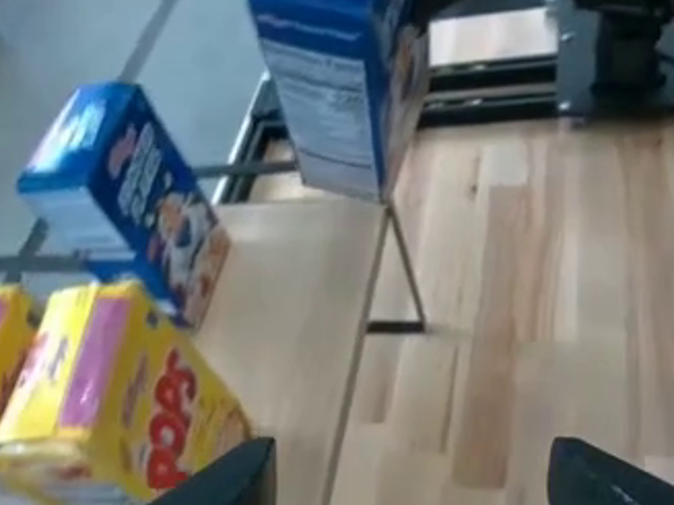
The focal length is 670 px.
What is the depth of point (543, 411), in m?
0.482
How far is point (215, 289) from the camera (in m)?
0.416
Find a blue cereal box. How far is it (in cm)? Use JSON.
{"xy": [345, 48], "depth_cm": 23.7}
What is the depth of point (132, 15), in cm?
288.2
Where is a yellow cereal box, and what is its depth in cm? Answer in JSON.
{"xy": [124, 417], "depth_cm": 24.6}
